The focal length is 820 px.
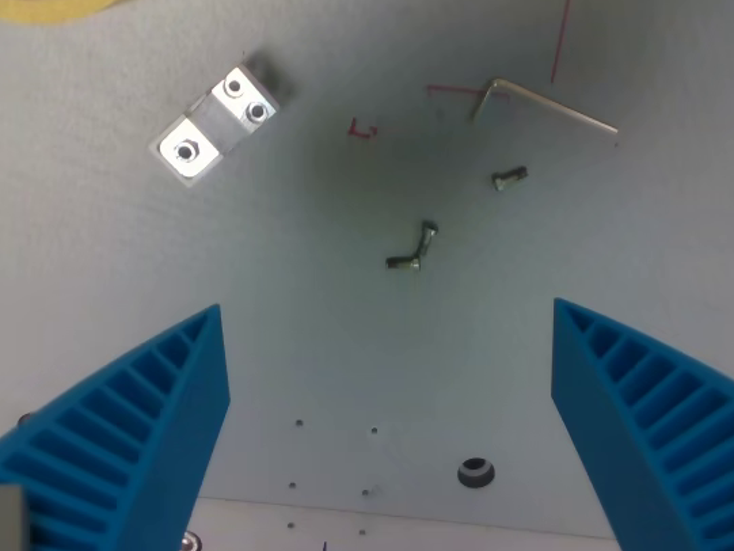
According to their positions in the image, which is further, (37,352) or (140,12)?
(37,352)

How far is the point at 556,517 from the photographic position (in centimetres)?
34.5

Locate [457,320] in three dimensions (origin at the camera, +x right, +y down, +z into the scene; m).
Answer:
(0.034, 0.017, 0.304)

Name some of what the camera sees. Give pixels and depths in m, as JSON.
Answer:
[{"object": "aluminium bracket", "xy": [215, 124], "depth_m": 0.257}, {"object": "grey desk", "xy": [391, 365], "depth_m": 0.313}, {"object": "hex key", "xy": [547, 103], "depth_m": 0.268}, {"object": "single screw", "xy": [509, 178], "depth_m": 0.279}]

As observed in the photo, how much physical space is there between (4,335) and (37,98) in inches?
3.64

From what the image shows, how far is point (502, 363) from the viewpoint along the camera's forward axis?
1.025 ft

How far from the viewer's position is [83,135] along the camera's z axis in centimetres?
27.3

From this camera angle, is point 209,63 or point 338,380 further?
point 338,380

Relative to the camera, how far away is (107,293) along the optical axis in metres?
0.299

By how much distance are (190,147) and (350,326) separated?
0.294 feet

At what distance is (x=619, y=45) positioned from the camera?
0.260 meters

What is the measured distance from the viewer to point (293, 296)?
30.0cm

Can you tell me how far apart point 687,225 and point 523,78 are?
0.264 feet

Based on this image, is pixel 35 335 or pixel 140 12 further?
pixel 35 335

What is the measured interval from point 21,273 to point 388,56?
0.495 feet

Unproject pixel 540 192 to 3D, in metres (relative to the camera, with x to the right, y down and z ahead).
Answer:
(0.060, -0.029, 0.282)

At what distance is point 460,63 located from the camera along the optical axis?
10.34 inches

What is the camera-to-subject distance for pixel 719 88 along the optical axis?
10.46 inches
